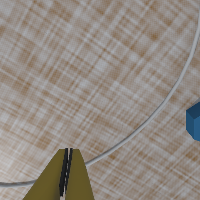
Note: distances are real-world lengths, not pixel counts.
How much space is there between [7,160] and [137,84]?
0.17 metres

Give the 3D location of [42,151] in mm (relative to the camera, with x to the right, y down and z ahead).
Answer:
(-65, 59, 247)

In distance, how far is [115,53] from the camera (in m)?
0.21

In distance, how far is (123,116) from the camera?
23.4 centimetres

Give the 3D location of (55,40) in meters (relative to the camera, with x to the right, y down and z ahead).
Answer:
(-0.041, -0.055, 0.202)

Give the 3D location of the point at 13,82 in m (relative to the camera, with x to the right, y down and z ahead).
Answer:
(-0.086, -0.017, 0.215)

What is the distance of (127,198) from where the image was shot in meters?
0.28

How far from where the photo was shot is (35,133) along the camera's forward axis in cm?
23.8

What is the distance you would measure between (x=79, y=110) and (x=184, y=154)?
5.02 inches

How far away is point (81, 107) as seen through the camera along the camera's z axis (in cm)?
22.8

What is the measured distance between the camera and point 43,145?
0.800 feet

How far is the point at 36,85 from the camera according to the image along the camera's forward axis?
218 mm

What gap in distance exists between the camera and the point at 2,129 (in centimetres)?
23.5

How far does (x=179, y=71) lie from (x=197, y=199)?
0.17 meters

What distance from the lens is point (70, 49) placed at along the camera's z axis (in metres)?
0.21
